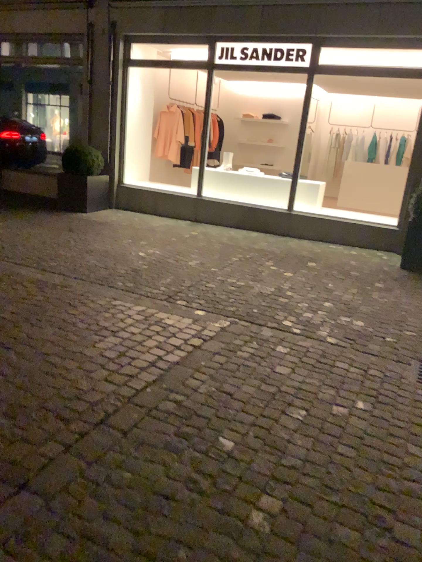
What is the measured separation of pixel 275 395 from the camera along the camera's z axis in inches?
104

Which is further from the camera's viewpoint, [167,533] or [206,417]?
[206,417]

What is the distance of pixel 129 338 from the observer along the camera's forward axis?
10.5 feet

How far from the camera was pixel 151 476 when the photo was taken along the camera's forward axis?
1933mm

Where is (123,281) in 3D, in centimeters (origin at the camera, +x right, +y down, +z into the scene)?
(-82, 6, 444)

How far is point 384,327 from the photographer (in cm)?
385

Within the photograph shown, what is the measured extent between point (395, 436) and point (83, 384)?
1654 millimetres

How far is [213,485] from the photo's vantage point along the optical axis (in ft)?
6.28

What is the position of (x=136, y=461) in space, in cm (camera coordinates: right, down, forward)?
(-32, 80, 202)

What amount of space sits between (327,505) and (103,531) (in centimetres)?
86

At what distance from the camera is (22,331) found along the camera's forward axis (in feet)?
10.4

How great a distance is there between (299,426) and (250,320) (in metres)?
1.44

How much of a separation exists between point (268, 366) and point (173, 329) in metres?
0.79

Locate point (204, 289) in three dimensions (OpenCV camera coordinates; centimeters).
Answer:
(-5, 14, 439)

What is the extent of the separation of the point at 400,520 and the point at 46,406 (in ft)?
5.48

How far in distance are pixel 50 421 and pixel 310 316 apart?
7.76ft

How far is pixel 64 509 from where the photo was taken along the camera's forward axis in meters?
1.73

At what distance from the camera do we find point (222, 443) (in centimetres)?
218

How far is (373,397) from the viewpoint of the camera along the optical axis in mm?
2732
